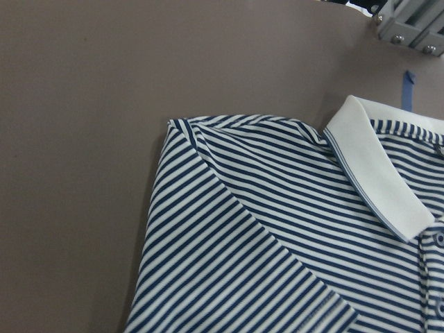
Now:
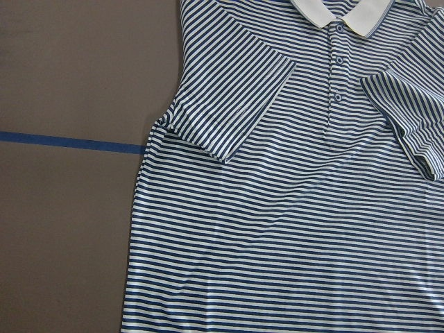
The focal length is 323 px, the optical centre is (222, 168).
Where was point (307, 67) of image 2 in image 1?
[380, 319]
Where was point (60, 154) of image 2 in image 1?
out of view
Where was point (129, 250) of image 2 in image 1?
out of view
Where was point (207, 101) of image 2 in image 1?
out of view
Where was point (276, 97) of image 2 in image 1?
out of view
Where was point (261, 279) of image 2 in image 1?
out of view
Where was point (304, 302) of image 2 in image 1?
out of view
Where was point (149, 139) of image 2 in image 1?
out of view
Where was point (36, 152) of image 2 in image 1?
out of view
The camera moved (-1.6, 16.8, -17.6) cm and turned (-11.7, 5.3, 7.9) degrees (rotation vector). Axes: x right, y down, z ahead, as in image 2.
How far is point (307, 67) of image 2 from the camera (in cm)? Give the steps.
In image 1: (380, 319)
Lens distortion: small
Corrected for the turn = (380, 319) rotated by (11.7, -5.3, -7.9) degrees = (349, 222)
Shift in y = 222 - 67 = 155 px
Pixels from centre = 222 - 168 = 54 px
Depth = (focal length · move down - pixels from centre · move ahead) / shift = (323 · 16.8 - 54 · (-17.6)) / 155 = (5426.4 - (-950.4)) / 155 = 6376.8 / 155 = 41.1 cm
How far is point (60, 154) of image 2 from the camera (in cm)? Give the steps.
In image 1: out of view, so can't triangulate
Depth ≈ 33.1 cm
